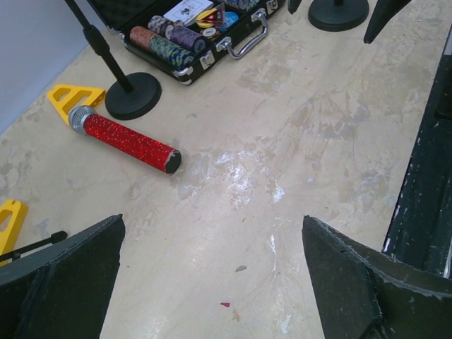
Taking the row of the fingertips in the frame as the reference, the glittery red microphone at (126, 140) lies above it.
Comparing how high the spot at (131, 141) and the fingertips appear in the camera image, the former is higher.
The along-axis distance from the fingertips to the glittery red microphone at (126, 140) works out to 10.8 inches.
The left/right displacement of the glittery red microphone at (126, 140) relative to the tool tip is 6.0 inches to the left.
